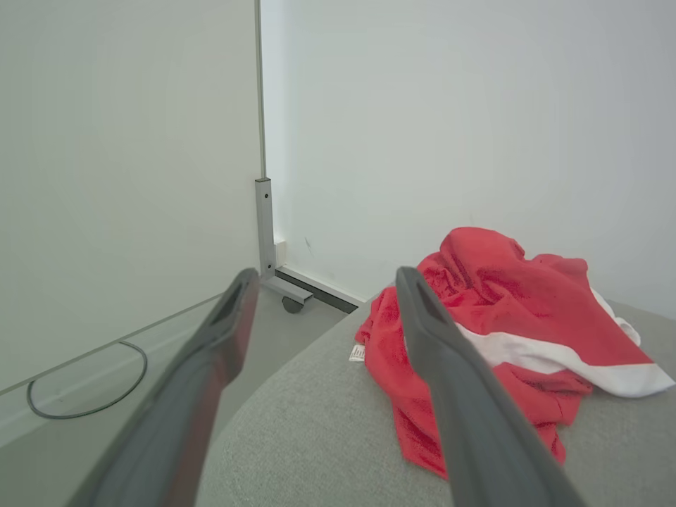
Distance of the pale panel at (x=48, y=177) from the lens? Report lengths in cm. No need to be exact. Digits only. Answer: 56
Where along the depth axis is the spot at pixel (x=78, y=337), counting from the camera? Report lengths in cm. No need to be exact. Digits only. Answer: 66
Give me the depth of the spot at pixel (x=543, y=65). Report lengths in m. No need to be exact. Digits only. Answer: 0.60
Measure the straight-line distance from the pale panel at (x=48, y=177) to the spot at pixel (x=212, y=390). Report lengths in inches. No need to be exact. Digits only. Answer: 28
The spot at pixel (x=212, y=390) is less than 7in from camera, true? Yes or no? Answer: yes
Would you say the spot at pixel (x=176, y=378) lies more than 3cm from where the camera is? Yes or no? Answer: yes
